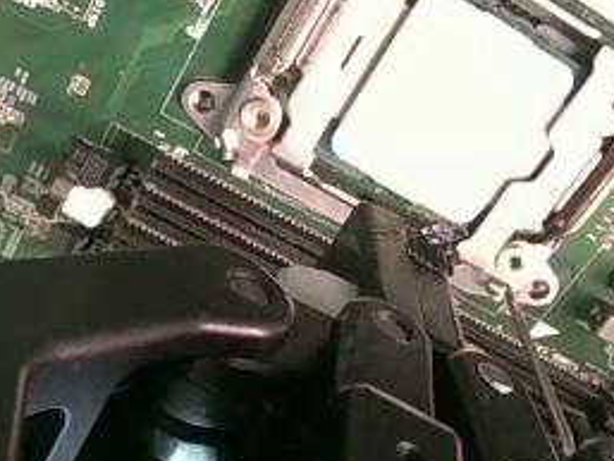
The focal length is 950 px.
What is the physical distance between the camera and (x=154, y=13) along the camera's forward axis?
8.24 inches

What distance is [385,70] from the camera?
0.673 ft

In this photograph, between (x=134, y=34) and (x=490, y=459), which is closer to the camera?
(x=490, y=459)

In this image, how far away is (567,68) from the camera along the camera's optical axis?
0.668ft

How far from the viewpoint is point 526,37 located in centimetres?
20.2

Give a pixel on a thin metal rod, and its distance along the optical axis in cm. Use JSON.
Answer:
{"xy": [524, 335], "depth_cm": 21.5}

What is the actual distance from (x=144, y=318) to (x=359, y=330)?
0.032 m

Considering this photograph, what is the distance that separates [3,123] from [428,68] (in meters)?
0.098

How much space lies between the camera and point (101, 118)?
0.722 ft

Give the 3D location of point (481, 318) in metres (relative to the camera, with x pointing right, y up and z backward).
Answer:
(0.045, -0.023, -0.240)

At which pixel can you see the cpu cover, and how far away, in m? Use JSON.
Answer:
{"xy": [608, 41], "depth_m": 0.206}

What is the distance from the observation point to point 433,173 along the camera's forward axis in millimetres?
214

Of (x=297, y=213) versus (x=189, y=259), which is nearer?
(x=189, y=259)

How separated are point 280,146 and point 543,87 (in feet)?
0.191

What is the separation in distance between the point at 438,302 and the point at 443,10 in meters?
0.083

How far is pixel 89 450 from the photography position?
0.103 meters

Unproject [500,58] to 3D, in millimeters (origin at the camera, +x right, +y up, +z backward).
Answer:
(41, 36, -203)

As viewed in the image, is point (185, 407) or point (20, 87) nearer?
point (185, 407)

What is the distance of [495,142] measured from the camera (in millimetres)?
211
